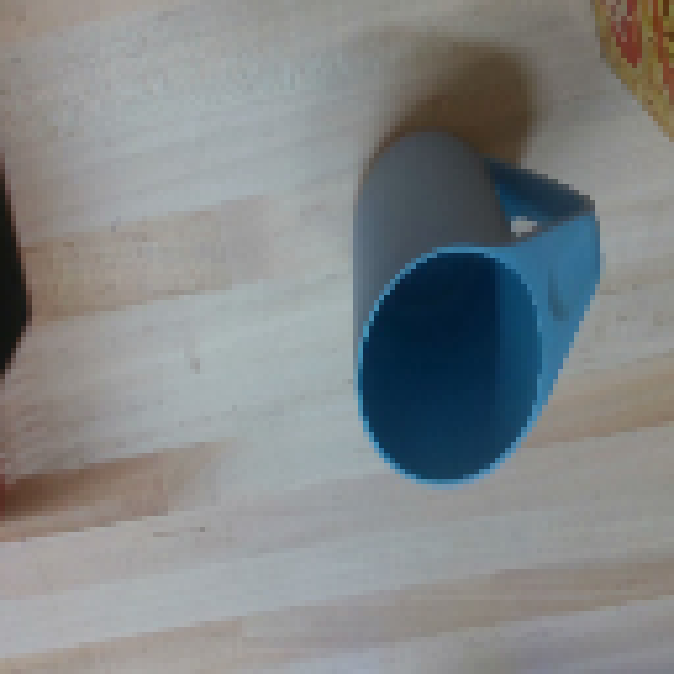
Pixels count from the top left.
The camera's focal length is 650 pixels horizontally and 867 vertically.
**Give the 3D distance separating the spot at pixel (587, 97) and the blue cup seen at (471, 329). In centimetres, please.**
10.1

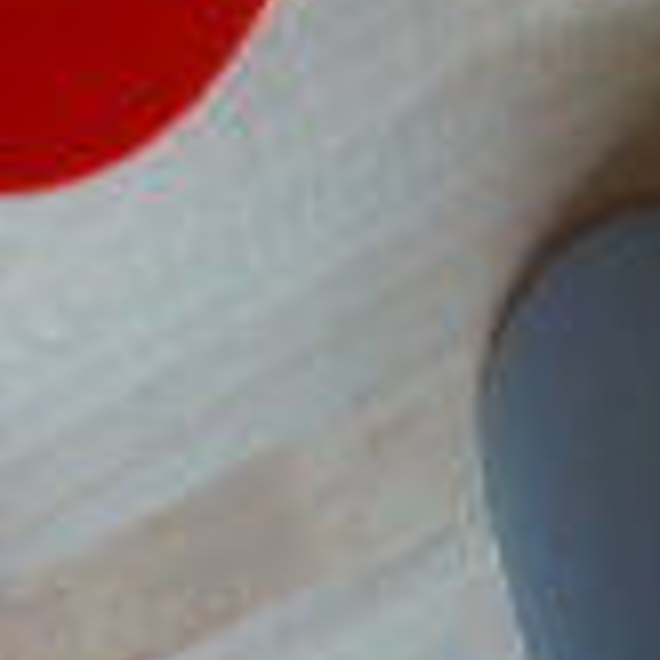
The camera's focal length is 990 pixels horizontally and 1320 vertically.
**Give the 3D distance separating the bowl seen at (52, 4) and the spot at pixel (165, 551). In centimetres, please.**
11.2

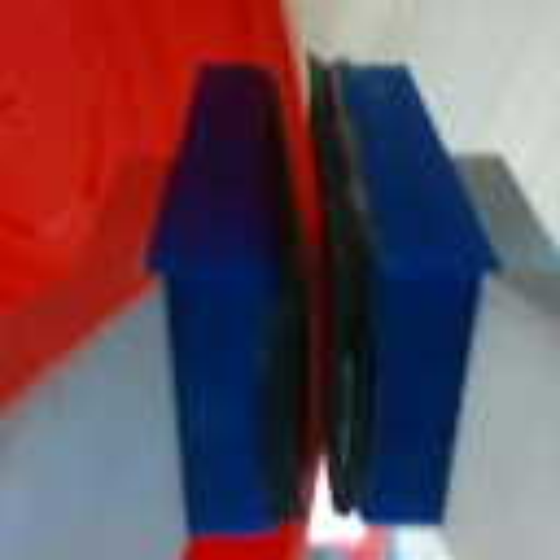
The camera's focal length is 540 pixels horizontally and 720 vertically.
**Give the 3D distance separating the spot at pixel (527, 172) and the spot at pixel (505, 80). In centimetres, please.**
4.4

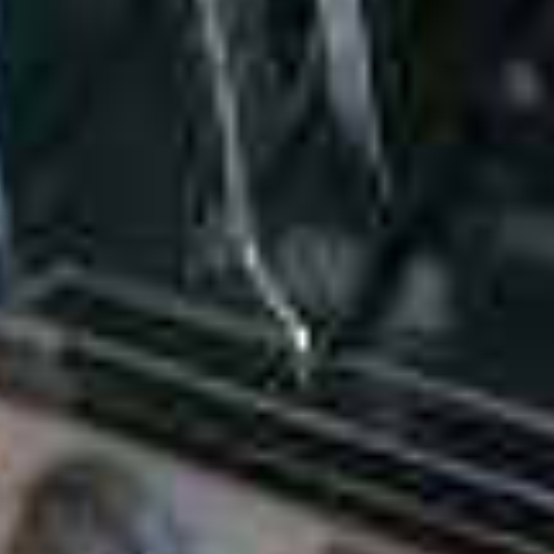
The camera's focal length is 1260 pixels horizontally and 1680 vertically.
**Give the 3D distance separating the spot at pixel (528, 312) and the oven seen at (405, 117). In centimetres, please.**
4.9

